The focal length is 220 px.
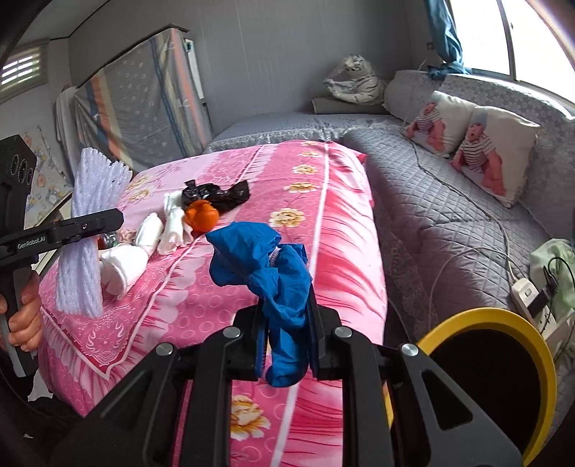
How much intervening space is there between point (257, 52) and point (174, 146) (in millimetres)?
1261

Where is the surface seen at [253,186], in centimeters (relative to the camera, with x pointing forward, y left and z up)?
(41.1, 6.3, 9.0)

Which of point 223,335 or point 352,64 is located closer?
point 223,335

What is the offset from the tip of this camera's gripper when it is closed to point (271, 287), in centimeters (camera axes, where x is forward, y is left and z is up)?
(-3.2, 0.8, 1.2)

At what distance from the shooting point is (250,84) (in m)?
1.872

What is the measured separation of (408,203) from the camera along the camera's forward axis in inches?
21.54

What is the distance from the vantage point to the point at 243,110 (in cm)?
204.9

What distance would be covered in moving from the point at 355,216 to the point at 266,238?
0.266 meters

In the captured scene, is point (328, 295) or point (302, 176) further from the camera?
point (302, 176)

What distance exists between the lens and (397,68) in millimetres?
1621

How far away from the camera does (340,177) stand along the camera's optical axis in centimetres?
44.1

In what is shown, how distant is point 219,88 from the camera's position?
6.165ft

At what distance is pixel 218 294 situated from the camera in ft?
0.706

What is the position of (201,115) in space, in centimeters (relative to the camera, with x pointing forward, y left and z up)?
(174.1, 79.9, 110.8)

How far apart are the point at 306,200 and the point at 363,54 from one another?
2.285 m

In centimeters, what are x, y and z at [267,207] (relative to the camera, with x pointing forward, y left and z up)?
(34.1, 3.0, 4.1)

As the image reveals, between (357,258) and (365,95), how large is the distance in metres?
2.007

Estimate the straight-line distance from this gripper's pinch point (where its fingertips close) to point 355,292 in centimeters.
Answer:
12.1

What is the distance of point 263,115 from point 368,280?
213.7 centimetres

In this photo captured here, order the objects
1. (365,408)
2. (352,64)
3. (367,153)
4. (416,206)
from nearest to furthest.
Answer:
(365,408) < (416,206) < (367,153) < (352,64)

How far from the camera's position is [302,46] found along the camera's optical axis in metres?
1.594

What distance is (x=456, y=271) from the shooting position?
353 millimetres

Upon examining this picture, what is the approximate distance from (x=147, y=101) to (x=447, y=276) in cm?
235.8

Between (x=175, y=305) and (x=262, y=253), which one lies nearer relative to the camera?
(x=262, y=253)

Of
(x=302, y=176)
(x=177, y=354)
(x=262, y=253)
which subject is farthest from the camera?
(x=302, y=176)

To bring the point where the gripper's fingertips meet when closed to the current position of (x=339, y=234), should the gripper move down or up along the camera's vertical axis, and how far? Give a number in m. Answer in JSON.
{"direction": "up", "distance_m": 0.035}

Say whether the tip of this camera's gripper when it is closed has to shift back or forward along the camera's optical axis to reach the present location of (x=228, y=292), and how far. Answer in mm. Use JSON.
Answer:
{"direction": "forward", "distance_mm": 85}
